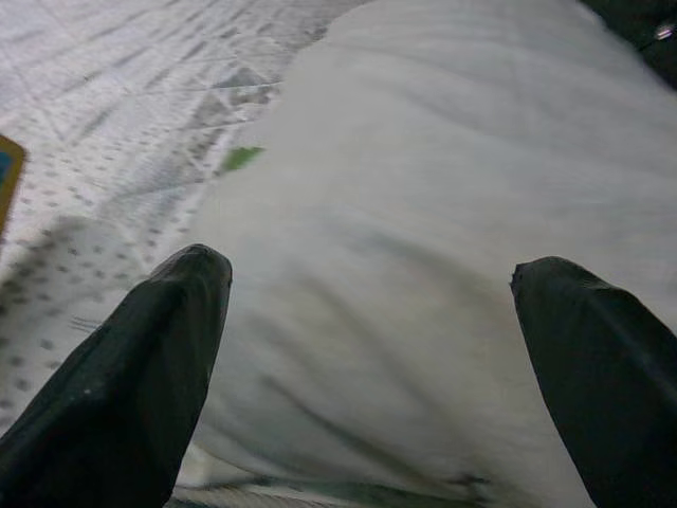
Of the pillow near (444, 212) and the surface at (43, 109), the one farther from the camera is the surface at (43, 109).
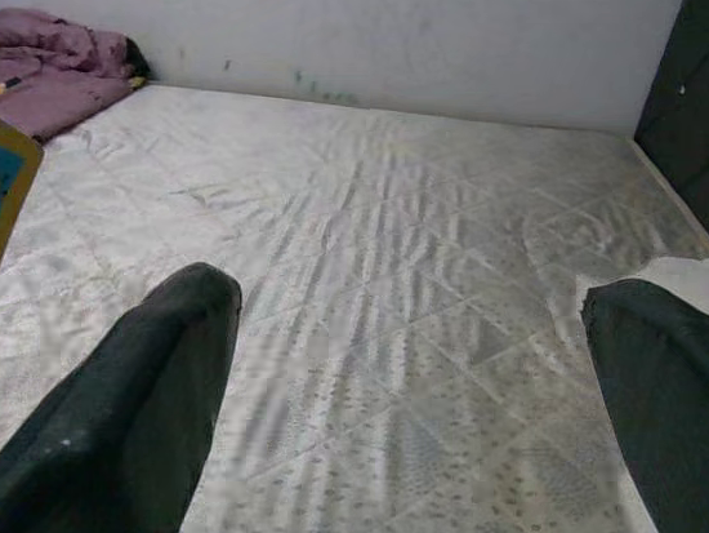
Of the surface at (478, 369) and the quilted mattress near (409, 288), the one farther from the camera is the quilted mattress near (409, 288).
